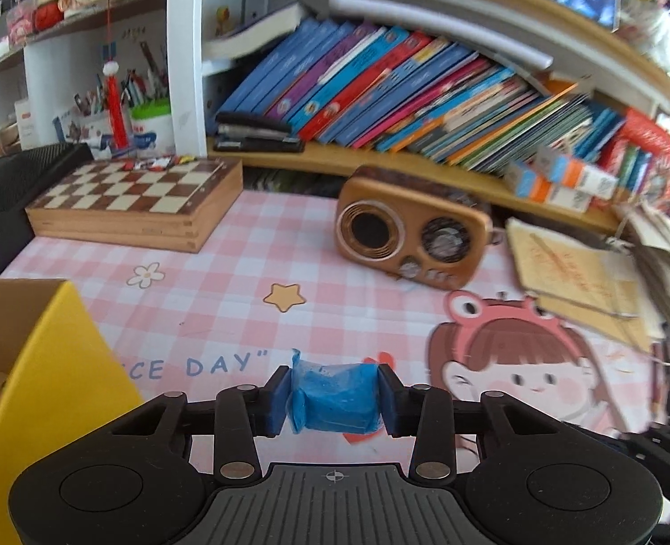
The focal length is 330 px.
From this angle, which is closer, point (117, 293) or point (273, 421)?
point (273, 421)

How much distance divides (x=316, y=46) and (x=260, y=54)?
0.09 metres

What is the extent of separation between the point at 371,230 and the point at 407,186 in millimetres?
50

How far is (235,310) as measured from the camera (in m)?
0.27

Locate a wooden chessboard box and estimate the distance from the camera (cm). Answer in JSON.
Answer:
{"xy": [133, 207], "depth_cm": 29.5}

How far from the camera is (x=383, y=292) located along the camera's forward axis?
298 mm

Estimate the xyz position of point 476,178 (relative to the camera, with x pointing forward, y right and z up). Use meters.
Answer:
(0.445, 0.206, 0.140)

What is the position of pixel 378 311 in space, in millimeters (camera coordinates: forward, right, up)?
(281, 37, -32)

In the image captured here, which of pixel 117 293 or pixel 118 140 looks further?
pixel 118 140

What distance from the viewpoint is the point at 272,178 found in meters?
0.46

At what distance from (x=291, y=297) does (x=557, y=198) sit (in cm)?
41.4

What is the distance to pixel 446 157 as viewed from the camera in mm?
461

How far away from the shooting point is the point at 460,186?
42.3cm

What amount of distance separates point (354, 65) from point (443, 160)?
192 mm

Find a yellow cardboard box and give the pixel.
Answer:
[44, 386]

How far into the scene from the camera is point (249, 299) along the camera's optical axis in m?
0.28

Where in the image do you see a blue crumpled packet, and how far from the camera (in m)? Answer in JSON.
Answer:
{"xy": [333, 398], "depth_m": 0.125}

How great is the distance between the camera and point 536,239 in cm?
38.5

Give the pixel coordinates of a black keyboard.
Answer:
(17, 183)

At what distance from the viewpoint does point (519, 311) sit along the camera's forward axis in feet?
0.97

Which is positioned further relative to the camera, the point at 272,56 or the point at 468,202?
the point at 272,56
